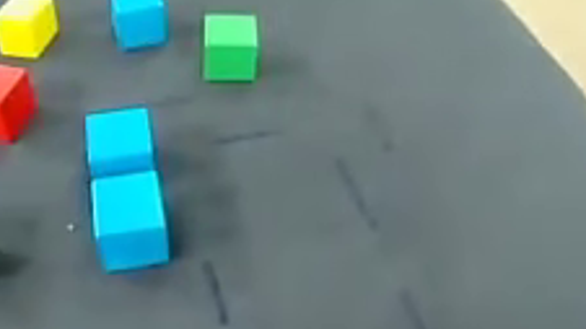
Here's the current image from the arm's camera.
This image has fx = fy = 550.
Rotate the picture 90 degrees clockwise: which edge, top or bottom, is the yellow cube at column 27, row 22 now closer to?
top
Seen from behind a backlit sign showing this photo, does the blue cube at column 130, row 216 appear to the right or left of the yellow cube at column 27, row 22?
left
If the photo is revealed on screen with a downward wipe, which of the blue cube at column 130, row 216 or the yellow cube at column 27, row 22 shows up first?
the yellow cube
